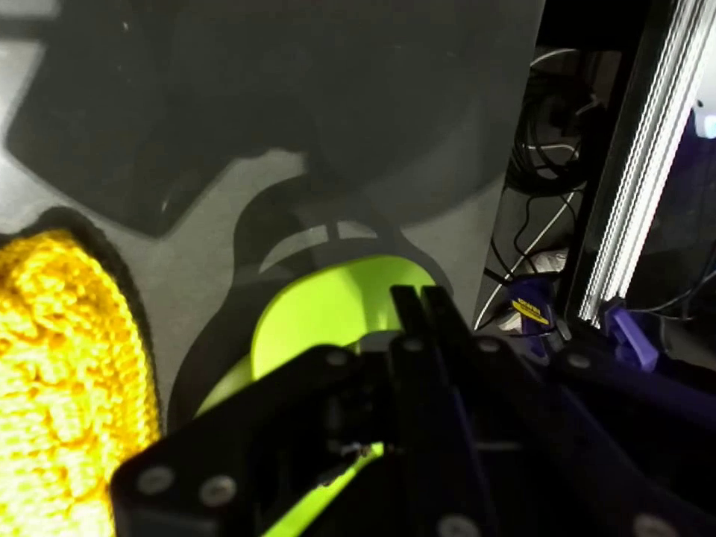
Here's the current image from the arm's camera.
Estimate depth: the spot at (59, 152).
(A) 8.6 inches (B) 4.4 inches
A
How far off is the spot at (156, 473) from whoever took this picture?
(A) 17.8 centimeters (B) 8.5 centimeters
B
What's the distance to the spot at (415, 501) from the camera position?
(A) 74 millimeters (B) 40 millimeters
A
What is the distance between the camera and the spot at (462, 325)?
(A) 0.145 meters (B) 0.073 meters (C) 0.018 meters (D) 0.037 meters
A
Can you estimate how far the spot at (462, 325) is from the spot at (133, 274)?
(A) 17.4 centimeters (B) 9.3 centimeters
A
